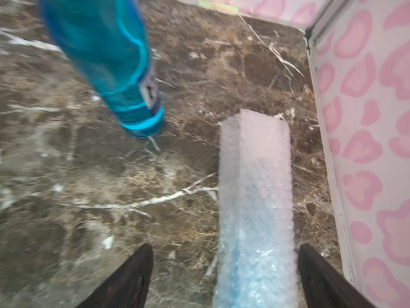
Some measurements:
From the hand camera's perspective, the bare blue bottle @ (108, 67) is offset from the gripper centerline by 9 centimetres up.
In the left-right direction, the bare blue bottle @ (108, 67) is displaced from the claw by 7 centimetres left.
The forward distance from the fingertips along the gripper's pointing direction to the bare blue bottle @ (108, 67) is 6 centimetres.
